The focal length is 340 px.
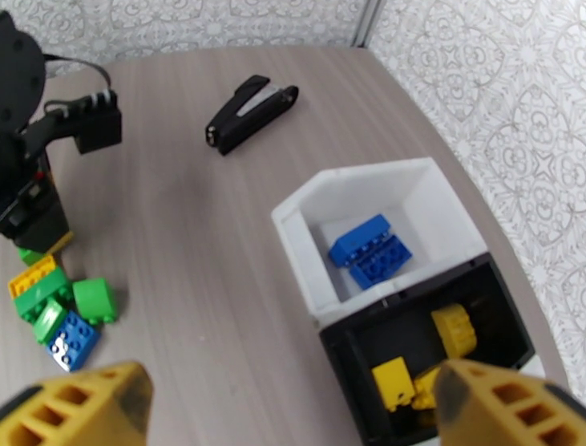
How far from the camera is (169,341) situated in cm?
26.5

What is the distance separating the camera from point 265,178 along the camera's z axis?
0.382 metres

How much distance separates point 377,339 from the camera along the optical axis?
302 mm

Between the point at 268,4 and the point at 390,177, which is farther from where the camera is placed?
the point at 268,4

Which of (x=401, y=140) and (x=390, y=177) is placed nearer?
(x=390, y=177)

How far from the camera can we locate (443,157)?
48.2 cm

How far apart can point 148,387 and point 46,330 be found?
207mm

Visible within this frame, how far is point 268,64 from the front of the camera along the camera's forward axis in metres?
0.516

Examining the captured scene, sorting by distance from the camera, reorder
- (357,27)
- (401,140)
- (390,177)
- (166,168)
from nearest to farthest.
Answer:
(390,177)
(166,168)
(401,140)
(357,27)

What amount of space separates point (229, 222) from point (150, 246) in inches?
3.38

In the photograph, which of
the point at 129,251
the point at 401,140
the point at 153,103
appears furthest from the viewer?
the point at 401,140

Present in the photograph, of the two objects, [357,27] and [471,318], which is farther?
[357,27]

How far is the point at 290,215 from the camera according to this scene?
312 mm

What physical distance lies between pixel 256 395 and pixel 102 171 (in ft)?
0.964

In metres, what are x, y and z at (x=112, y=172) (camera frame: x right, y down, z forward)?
(-0.209, -0.058, 0.342)

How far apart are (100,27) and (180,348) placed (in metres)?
0.563

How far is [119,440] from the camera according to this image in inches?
2.54

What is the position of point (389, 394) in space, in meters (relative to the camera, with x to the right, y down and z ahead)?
(0.080, 0.143, 0.244)

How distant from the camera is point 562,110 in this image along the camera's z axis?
1.015ft

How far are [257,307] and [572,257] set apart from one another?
42.7 cm

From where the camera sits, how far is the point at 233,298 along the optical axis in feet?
0.984

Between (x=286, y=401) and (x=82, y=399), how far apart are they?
221 mm

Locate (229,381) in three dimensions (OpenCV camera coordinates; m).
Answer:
(-0.054, 0.134, 0.258)
